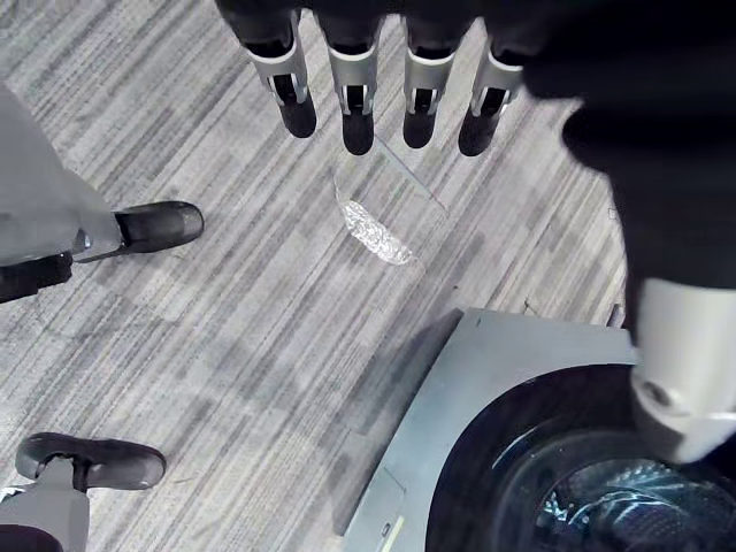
**how far away is the surface at (570, 142) from the camera in this shot
(A) 0.03 m
(B) 0.07 m
(C) 0.05 m**
(B)

**how far away is the surface at (124, 441) from the camera in this shot
(A) 0.90 m
(B) 0.52 m**
(B)

**how far away is the surface at (108, 303) from the camera in this shot
(A) 0.15 m
(B) 0.51 m
(C) 0.96 m
(D) 0.28 m**
(B)

